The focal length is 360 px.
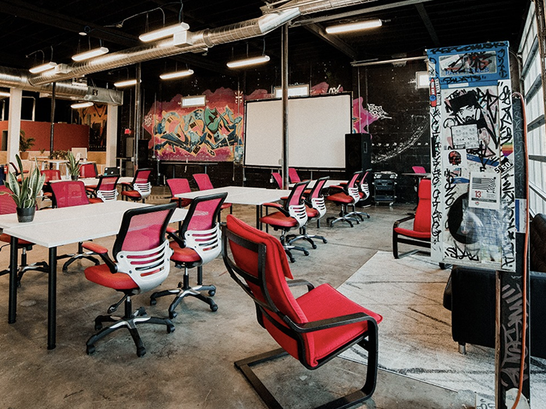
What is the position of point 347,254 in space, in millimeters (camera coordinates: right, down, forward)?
(999, 672, 4827)

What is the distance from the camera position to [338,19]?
795 centimetres

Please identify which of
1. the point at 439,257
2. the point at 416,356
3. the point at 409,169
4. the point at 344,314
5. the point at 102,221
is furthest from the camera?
the point at 409,169

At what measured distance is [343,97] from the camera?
10.1m

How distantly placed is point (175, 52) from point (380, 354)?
288 inches

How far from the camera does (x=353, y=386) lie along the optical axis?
2007mm

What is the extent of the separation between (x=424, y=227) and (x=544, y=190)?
268 centimetres

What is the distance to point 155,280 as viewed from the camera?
95.9 inches

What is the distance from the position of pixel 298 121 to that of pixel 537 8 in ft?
22.1

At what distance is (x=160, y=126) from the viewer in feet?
46.2

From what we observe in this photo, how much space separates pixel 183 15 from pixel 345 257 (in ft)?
20.7

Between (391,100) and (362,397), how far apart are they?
928cm

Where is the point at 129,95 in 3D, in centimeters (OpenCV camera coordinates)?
(-588, -446, 1454)

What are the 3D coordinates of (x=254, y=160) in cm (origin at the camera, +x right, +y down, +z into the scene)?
(-62, -147, 1173)

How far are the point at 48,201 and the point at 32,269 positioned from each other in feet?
16.5

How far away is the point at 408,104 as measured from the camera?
379 inches

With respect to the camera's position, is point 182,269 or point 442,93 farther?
point 182,269

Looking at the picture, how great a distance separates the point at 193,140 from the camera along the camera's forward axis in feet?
43.7

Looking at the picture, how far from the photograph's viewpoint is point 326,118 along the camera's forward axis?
10320 millimetres

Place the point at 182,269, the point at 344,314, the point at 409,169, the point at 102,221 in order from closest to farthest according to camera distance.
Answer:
the point at 344,314, the point at 102,221, the point at 182,269, the point at 409,169

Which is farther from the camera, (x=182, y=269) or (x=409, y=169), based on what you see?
(x=409, y=169)

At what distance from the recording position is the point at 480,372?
2139mm

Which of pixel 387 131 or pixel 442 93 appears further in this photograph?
pixel 387 131
